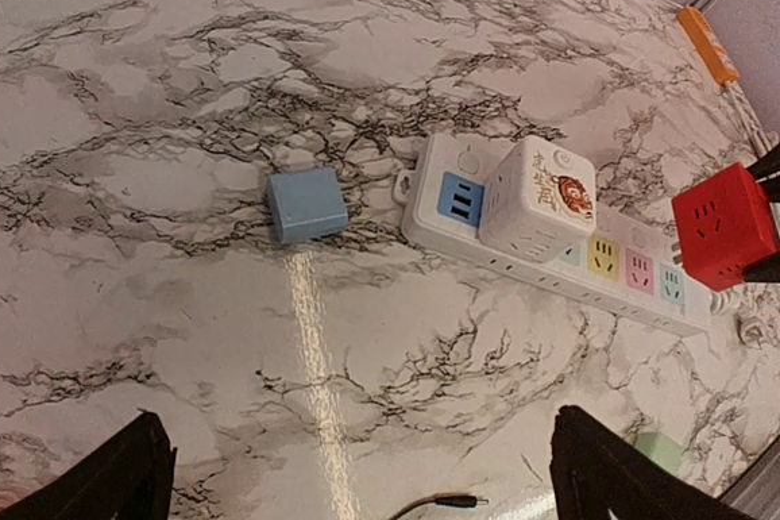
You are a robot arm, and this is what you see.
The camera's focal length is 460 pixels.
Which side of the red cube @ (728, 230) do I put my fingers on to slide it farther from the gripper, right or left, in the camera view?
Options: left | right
left
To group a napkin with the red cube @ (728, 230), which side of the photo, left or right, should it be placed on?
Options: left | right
right
